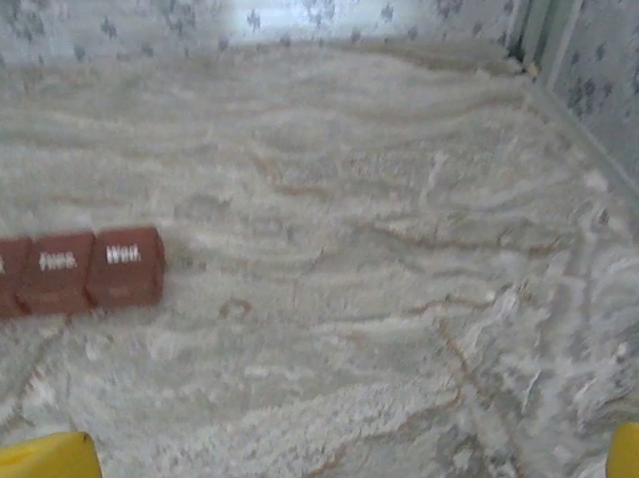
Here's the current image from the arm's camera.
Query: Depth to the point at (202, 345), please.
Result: 23.4 centimetres or so.
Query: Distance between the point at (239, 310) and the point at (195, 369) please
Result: Estimated: 3.6 centimetres.
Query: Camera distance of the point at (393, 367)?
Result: Maybe 22.5 centimetres.
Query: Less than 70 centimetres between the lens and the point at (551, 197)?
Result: Yes
